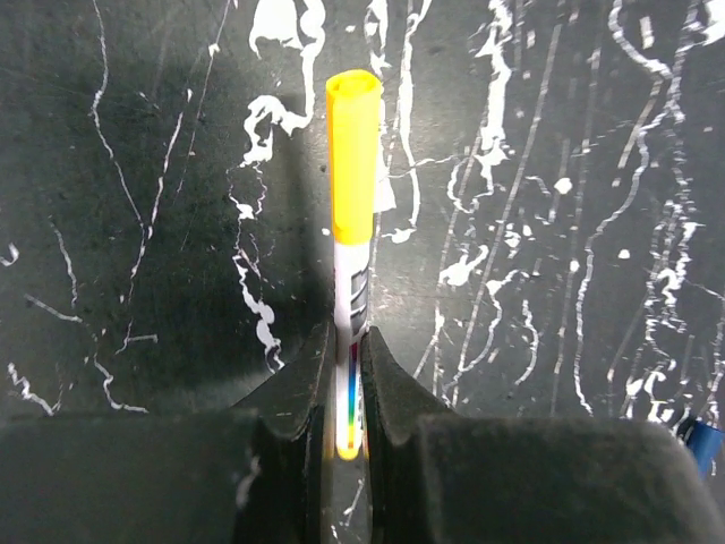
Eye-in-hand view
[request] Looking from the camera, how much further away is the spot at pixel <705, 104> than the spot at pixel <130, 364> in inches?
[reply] Around 1.4 inches, I think.
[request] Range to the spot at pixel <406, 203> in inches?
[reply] Roughly 6.4 inches from the viewpoint.
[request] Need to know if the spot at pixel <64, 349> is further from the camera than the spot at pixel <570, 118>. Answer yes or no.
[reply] no
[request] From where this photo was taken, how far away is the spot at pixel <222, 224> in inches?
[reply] The camera is 5.8 inches from the spot at pixel <222, 224>.
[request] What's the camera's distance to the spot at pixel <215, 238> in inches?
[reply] Roughly 5.8 inches.
